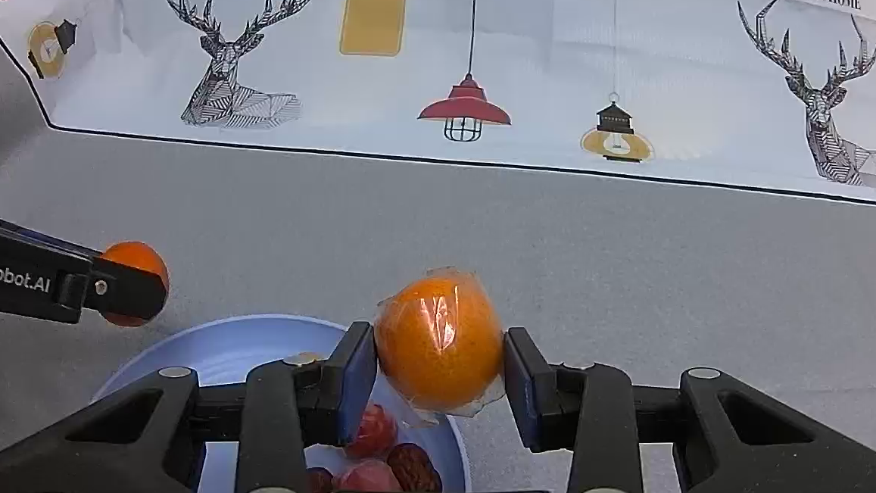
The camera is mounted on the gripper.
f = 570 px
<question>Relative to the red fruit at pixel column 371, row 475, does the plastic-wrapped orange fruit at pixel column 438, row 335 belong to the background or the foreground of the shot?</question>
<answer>the foreground</answer>
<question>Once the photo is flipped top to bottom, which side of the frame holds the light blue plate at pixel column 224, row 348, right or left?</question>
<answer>left</answer>
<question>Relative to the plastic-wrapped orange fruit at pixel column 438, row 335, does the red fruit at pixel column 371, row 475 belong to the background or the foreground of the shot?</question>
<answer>the background</answer>
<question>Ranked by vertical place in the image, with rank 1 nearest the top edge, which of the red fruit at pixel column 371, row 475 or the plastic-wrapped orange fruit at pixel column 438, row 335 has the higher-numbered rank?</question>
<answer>the red fruit</answer>
